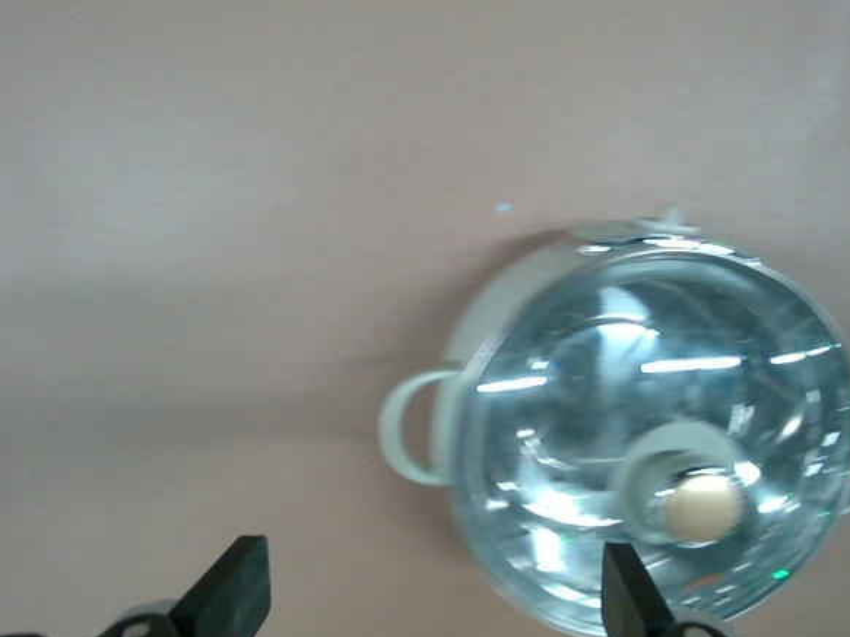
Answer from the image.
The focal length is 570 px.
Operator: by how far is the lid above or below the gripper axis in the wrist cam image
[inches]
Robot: 0.2 up
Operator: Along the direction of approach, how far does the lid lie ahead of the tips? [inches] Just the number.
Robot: 9.9
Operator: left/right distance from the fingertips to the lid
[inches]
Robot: 5.9 to the right
